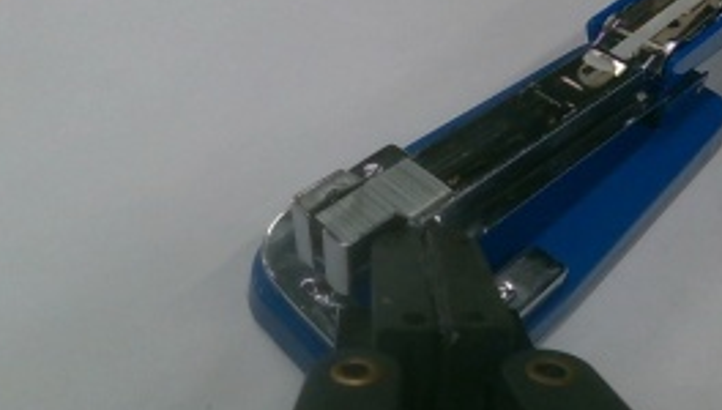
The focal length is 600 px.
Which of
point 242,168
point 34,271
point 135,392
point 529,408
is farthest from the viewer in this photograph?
point 242,168

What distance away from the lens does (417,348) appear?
2.89 inches

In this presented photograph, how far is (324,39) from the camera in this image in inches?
8.18

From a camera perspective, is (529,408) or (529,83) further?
(529,83)

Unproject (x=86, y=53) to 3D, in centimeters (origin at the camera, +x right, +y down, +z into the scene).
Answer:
(-9.4, -5.2, 20.5)

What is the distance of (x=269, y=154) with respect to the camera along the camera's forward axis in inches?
6.66

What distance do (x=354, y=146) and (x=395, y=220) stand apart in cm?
8.3

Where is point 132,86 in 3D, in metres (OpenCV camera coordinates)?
(-0.073, -0.038, 0.192)

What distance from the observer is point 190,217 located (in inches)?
6.06

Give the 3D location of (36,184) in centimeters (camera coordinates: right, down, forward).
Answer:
(-8.9, -0.6, 16.4)

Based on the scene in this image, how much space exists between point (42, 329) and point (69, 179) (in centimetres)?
4.9

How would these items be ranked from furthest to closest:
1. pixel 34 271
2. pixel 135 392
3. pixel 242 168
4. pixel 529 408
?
pixel 242 168
pixel 34 271
pixel 135 392
pixel 529 408

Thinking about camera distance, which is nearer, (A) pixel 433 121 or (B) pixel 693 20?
(B) pixel 693 20

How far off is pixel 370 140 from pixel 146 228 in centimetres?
6.6

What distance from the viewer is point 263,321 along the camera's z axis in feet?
0.419

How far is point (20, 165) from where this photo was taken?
0.554 feet

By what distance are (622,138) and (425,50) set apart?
0.079m

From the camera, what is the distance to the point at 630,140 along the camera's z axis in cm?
14.6

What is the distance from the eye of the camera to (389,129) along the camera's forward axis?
17.5 cm

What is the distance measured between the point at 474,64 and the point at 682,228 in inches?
3.27

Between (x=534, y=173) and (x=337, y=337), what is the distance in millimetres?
62

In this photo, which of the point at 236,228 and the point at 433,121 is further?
the point at 433,121

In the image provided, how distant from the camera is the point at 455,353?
0.238 feet
